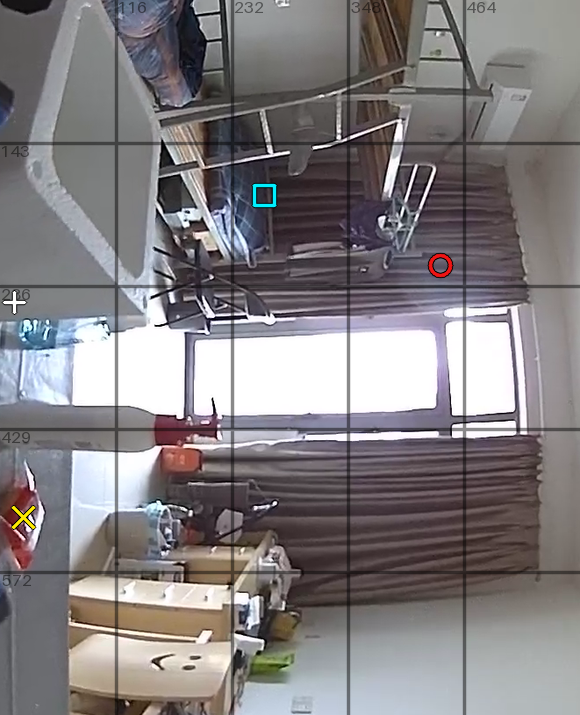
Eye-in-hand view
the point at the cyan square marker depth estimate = 393 cm.
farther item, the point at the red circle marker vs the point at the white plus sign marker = The point at the red circle marker.
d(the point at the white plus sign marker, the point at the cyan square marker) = 379 cm.
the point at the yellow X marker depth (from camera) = 42 cm.
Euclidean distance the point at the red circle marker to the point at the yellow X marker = 398 cm.
